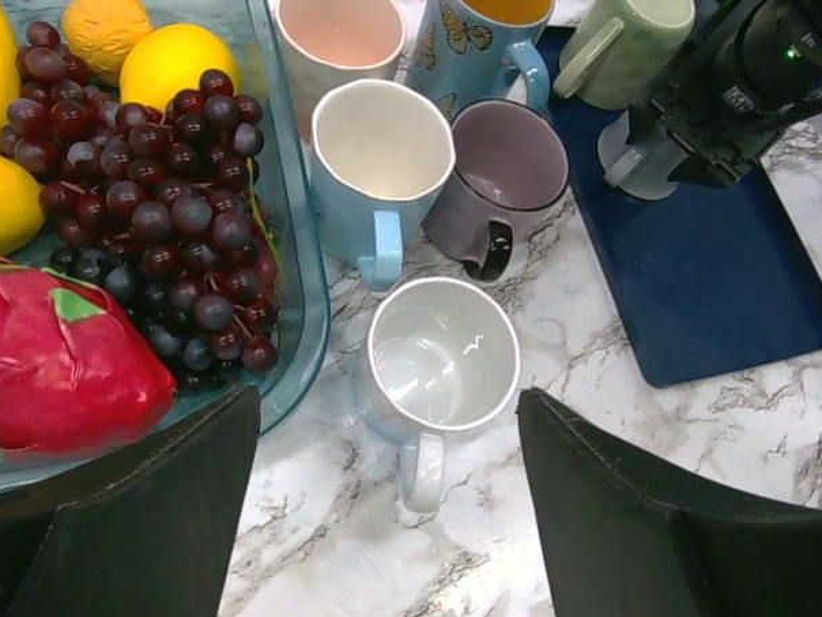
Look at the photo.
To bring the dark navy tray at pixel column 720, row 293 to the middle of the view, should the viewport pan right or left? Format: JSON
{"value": "right"}

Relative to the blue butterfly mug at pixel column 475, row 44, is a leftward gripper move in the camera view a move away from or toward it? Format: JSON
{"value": "away from"}

